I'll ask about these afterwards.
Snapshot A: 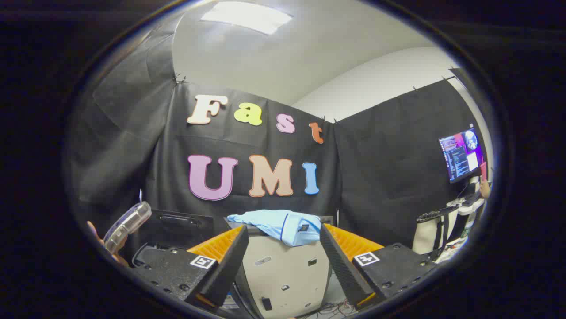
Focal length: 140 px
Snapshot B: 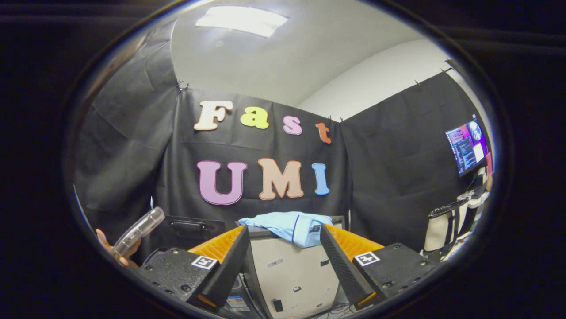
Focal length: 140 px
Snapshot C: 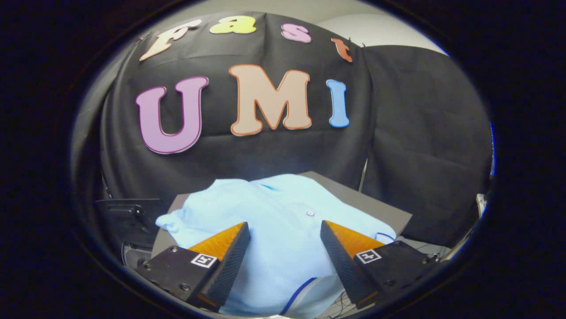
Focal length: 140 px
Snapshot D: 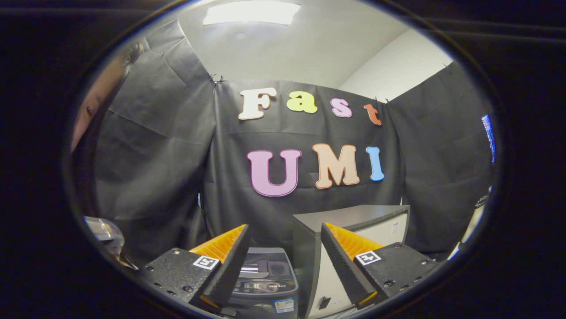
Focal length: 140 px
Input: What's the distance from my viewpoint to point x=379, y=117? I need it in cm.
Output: 115.9
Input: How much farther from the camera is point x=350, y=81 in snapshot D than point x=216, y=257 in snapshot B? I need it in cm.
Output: 201.7
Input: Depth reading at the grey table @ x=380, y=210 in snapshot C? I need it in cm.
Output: 18.8
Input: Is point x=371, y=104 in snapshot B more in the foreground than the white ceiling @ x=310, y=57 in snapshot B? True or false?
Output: True
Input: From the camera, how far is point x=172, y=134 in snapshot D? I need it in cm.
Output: 49.9
